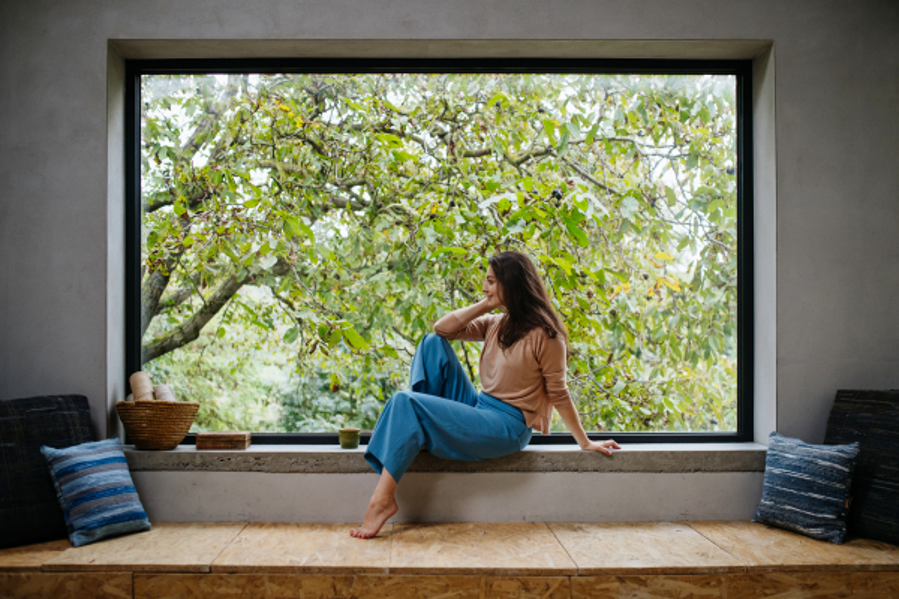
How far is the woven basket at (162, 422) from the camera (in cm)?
243.4
